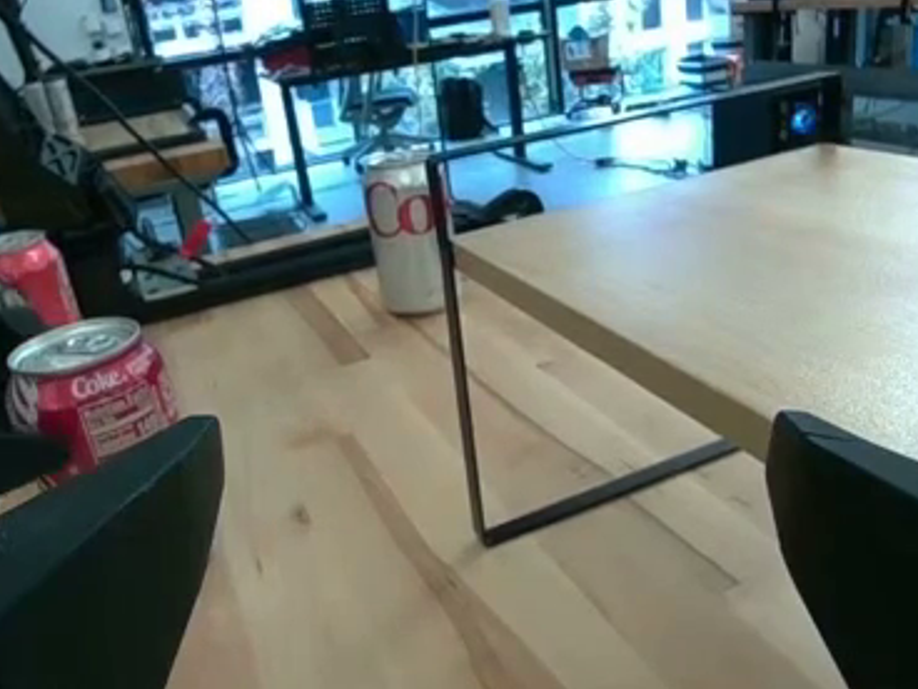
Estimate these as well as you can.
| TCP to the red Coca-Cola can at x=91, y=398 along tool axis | 195mm. |
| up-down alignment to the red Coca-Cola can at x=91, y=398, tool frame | 87mm down. |
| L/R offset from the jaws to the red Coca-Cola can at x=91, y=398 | 151mm left. |
